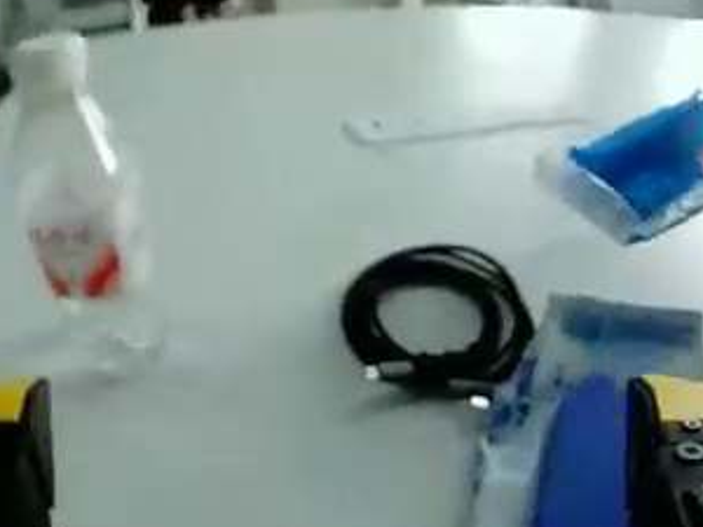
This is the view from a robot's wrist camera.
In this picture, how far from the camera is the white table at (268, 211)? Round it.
about 0.37 m
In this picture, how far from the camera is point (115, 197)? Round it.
about 0.19 m
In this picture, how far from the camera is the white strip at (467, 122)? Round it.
about 0.51 m
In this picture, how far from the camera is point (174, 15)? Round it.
about 2.25 m
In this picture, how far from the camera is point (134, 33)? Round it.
about 0.83 m
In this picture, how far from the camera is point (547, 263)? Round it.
about 0.33 m
